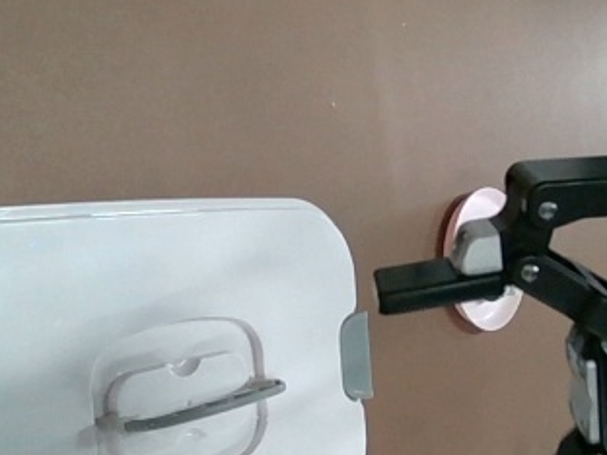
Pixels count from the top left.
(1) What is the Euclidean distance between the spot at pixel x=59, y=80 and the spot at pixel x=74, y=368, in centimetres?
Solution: approx. 25.5 centimetres
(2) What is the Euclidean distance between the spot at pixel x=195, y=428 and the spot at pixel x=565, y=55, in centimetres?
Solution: approx. 94.3 centimetres
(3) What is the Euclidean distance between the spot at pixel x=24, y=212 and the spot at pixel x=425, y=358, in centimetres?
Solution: approx. 58.7 centimetres
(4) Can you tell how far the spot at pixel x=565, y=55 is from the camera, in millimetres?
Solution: approx. 1167 millimetres
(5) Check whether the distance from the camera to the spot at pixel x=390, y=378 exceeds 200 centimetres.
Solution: no
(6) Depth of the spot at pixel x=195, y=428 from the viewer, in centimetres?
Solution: approx. 44.9 centimetres
